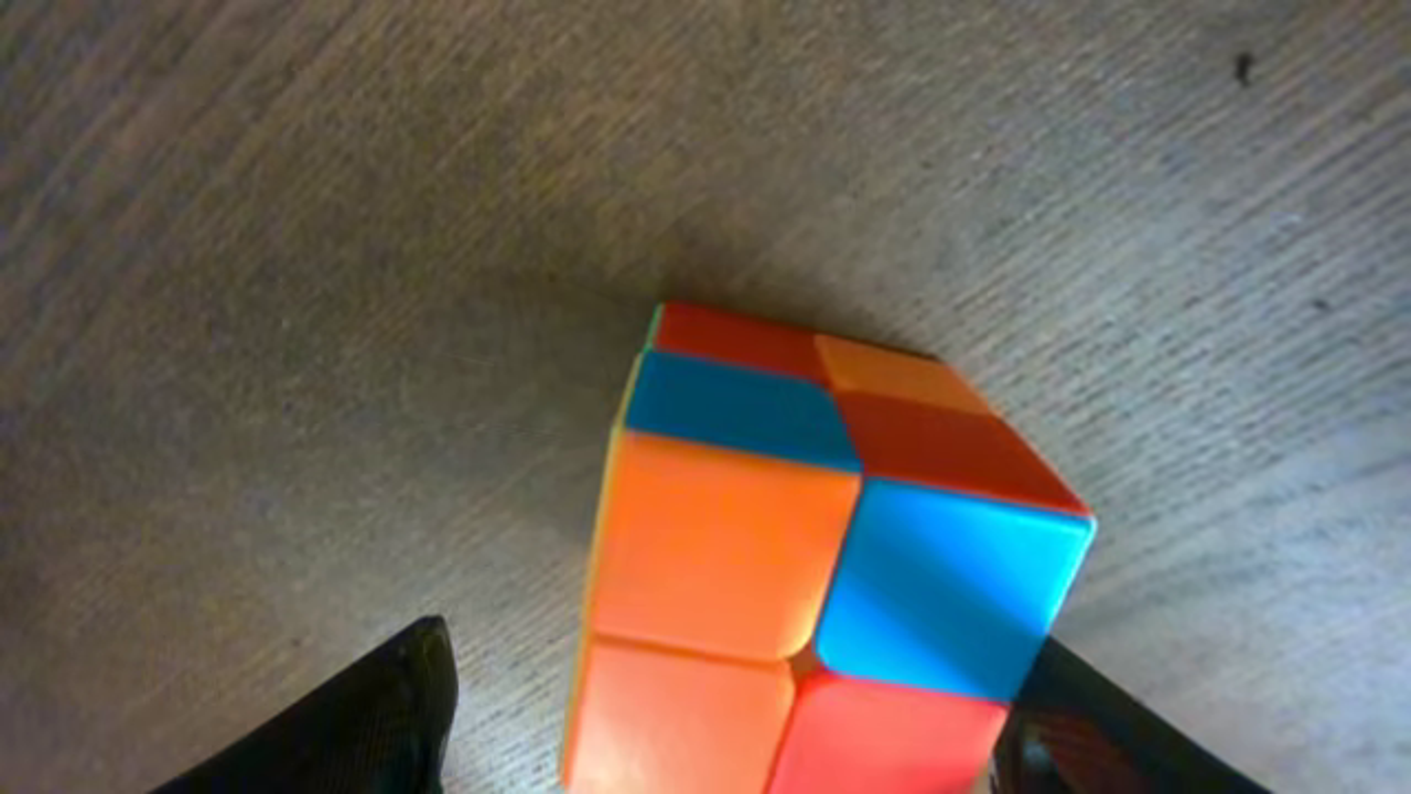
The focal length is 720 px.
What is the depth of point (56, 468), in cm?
12.9
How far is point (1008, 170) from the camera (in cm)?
10.7
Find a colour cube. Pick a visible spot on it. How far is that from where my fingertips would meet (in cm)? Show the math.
Where the fingertips would meet: pixel (697, 657), depth: about 9.5 cm
Colour cube: pixel (845, 537), depth: about 7.2 cm
Ahead = object depth - fingertip depth = 7.2 - 9.5 = -2.3 cm
Right of the fingertips: about 1.5 cm
Down from the fingertips: about -2.1 cm
Straight-line distance = sqrt(ahead^2 + right^2 + down^2) = sqrt((-2.3)^2 + 1.5^2 + (-2.1)^2) = 3.5 cm
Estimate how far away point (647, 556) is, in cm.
7.2
